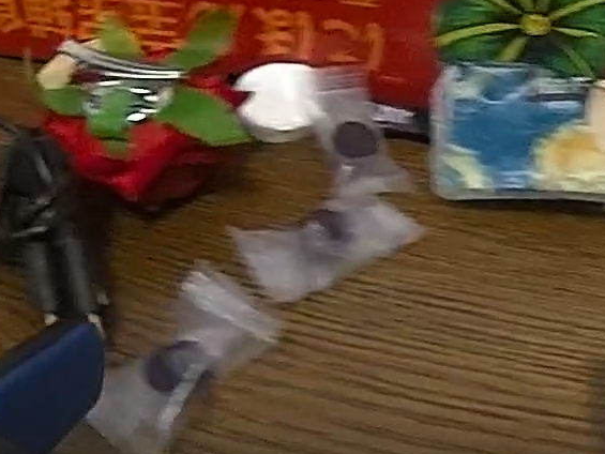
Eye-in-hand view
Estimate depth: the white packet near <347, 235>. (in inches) 8.4 inches.
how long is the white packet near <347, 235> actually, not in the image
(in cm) 4.7 centimetres.
